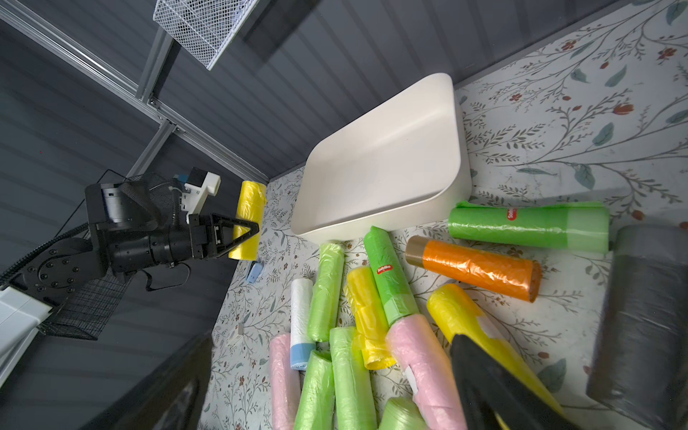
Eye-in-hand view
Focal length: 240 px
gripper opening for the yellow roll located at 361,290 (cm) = 4.3
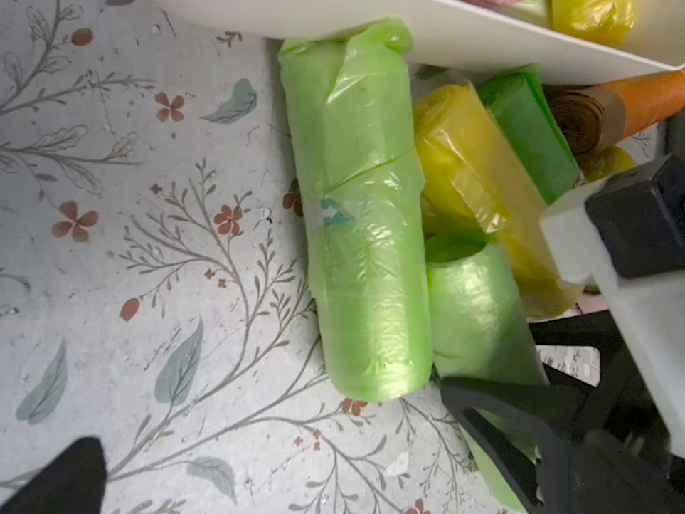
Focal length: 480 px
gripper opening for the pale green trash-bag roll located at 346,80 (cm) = 4.9
